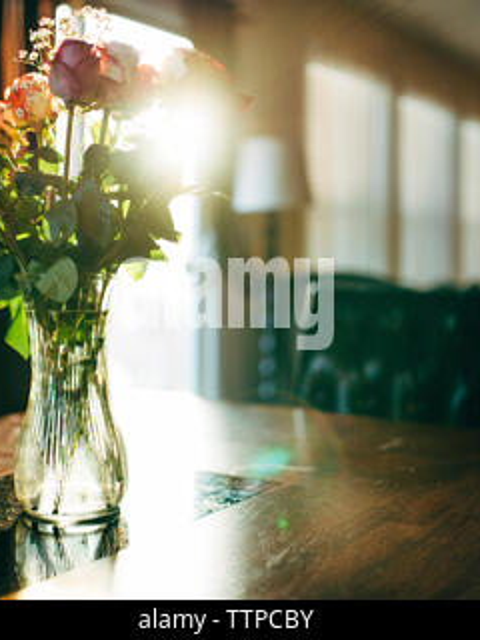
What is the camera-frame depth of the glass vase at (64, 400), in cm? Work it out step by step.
Edge pixels: (88, 280), (88, 524)
True span parallel to the image plane ≈ 27.6 cm
Span in the image = 524 − 280 = 244 px
Focal length ≈ 740 px
Distance = focal length × true span ÷ span in the image = 740 × 27.6 ÷ 244 = 83.7 cm
